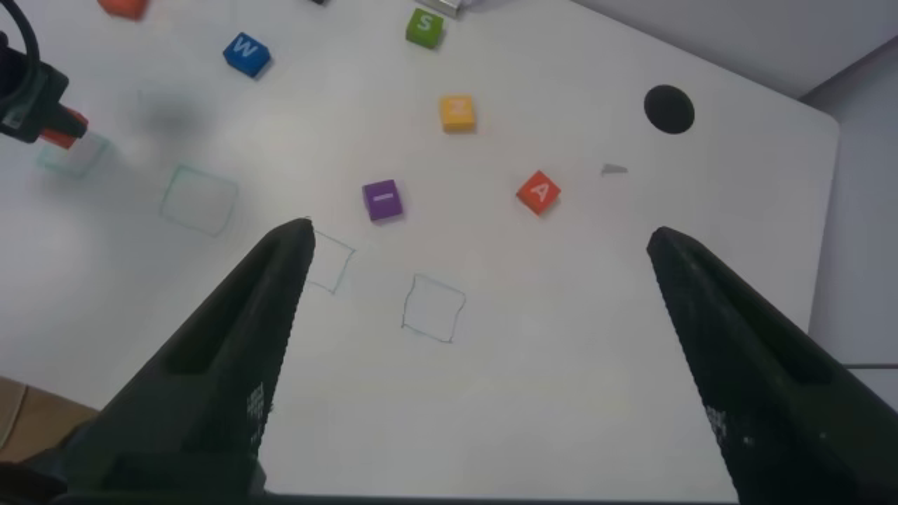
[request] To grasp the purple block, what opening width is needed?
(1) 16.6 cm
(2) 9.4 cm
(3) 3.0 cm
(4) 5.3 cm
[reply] (3) 3.0 cm
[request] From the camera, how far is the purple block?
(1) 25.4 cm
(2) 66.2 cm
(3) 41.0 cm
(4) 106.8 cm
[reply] (3) 41.0 cm
